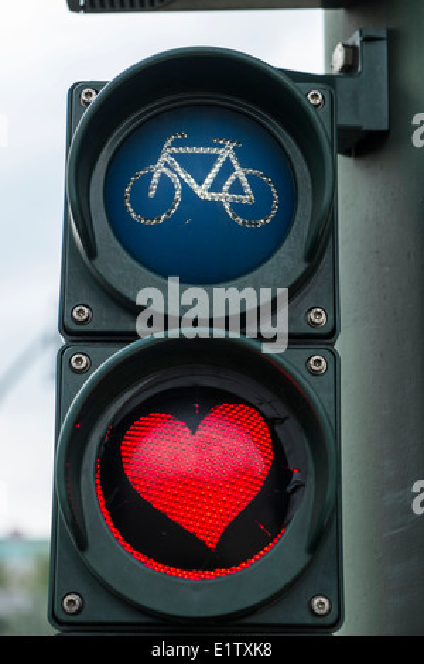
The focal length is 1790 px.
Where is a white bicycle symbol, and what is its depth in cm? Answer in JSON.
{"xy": [205, 187], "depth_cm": 95.6}
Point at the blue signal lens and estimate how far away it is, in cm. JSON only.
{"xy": [201, 194], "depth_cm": 95.7}
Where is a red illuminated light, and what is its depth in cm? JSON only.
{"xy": [197, 475], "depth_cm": 90.3}
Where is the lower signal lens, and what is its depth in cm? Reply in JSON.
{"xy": [194, 483], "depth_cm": 90.2}
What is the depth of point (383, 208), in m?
1.16
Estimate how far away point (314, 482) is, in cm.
91.5
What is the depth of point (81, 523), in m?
0.90
